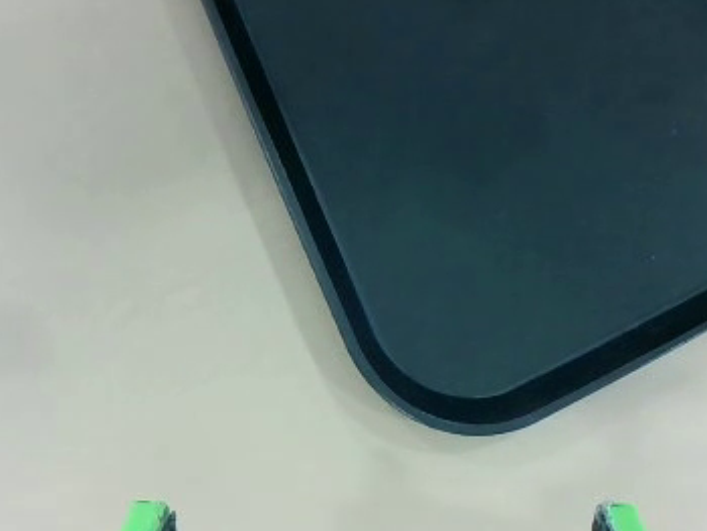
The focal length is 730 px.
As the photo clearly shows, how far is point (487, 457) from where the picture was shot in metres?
0.293

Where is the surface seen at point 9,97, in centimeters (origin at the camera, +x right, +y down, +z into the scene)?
(-14.6, -7.3, 28.0)

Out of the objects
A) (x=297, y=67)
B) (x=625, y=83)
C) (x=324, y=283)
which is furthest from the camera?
(x=625, y=83)

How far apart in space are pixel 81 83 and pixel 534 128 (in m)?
0.195

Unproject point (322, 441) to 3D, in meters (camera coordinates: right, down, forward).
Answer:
(-0.013, 0.070, 0.283)

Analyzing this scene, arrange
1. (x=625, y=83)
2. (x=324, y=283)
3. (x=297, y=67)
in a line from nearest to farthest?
(x=324, y=283)
(x=297, y=67)
(x=625, y=83)

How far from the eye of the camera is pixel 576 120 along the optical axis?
0.314m

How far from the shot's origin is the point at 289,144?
29.1 centimetres

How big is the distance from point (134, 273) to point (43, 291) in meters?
0.038

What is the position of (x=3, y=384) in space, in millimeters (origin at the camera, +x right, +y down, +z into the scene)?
(-141, 46, 267)

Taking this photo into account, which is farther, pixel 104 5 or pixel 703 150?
pixel 703 150

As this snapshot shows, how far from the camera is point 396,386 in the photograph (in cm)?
28.1

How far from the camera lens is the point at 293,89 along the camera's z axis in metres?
0.296

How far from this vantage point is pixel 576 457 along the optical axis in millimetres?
299

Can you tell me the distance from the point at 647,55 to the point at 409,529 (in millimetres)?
246

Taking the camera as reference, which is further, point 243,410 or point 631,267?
point 631,267

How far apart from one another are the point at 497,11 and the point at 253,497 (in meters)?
0.236

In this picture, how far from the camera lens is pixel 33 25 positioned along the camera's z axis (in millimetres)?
285

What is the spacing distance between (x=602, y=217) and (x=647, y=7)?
4.55 inches

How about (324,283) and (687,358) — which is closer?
(324,283)

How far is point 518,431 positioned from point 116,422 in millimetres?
161

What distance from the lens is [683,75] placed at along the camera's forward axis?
12.86 inches

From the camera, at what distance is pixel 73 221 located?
0.915 feet
